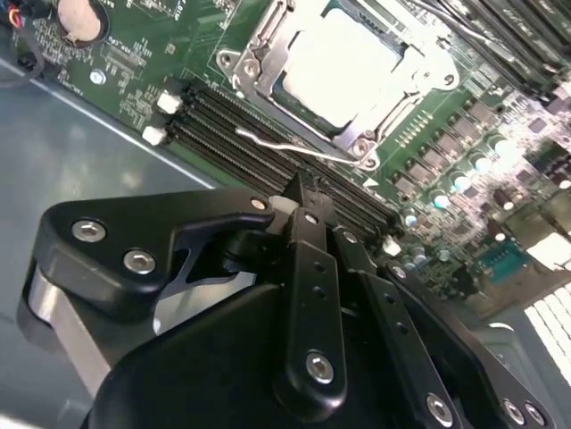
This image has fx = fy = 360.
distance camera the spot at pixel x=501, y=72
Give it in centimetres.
~16.5 centimetres
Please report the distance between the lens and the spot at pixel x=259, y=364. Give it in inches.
~2.6 inches
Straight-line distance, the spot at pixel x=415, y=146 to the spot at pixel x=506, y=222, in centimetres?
~7.7 centimetres
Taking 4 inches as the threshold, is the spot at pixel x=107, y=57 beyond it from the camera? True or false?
true
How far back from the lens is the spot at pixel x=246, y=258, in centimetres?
~10.9 centimetres
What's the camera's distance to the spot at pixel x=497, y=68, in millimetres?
~164 millimetres
